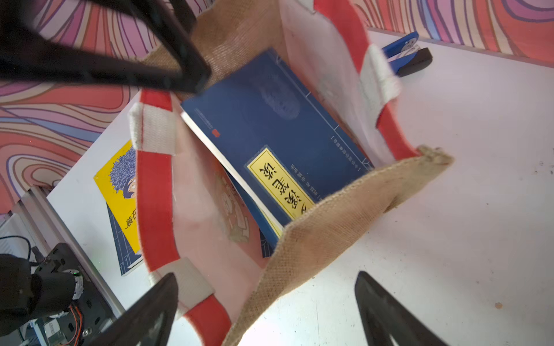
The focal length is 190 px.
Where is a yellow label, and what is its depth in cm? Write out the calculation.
Location: (274, 177)
Edge pixels: (269, 193), (290, 175)
Apparent span = sqrt((290 - 269)^2 + (193 - 175)^2) = 28 px
Real span ≈ 2.8 cm
Distance from the camera = focal length * real span / apparent span = 190 * 2.8 / 28 = 19.0 cm
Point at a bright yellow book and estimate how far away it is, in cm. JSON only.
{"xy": [114, 178], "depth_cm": 40.6}
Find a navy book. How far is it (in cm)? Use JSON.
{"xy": [272, 135], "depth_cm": 20.8}
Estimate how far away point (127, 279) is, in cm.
35.2
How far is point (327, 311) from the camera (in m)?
0.273
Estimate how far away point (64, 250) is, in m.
0.388
